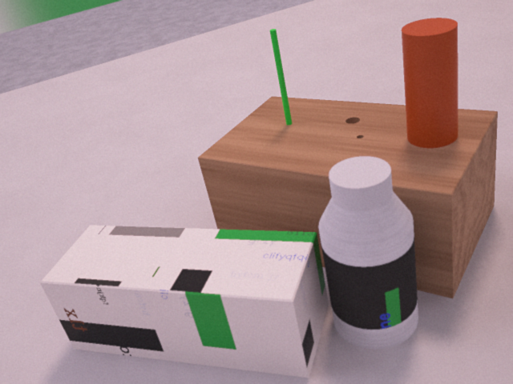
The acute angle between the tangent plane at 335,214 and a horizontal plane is 61 degrees.
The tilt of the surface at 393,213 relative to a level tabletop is 61 degrees.
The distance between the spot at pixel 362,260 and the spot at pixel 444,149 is 0.10 m.
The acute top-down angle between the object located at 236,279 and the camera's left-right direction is 17 degrees.
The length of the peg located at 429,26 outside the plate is 0.07 m.
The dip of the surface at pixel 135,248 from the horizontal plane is 0 degrees.
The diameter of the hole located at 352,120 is 0.01 m.
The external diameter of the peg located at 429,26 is 0.03 m.
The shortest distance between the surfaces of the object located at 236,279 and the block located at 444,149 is 0.03 m.
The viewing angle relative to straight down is 59 degrees.
